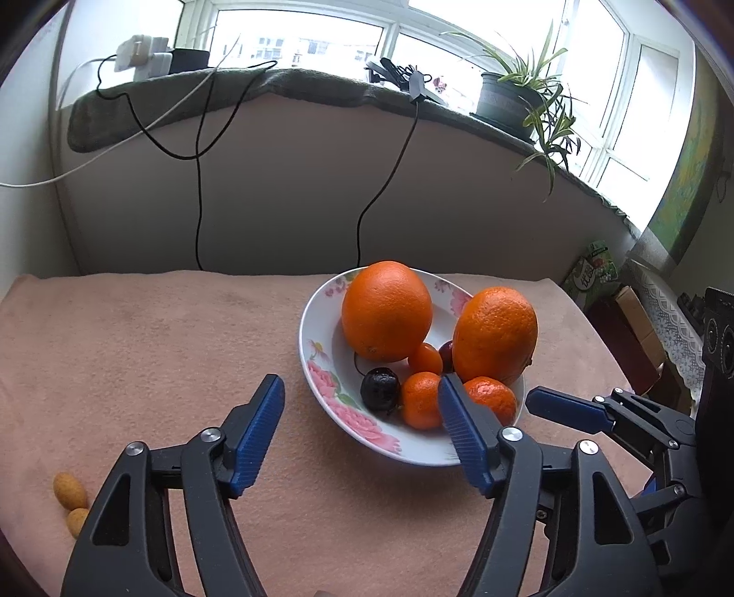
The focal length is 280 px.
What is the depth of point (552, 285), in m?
0.403
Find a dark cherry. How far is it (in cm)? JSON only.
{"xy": [379, 388], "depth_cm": 17.1}
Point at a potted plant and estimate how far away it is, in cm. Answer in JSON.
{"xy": [509, 99], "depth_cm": 35.6}
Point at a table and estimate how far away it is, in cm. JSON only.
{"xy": [138, 368], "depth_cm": 15.5}
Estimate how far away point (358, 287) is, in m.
0.191
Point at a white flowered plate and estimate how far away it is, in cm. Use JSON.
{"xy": [321, 363], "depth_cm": 17.8}
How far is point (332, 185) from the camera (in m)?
0.348
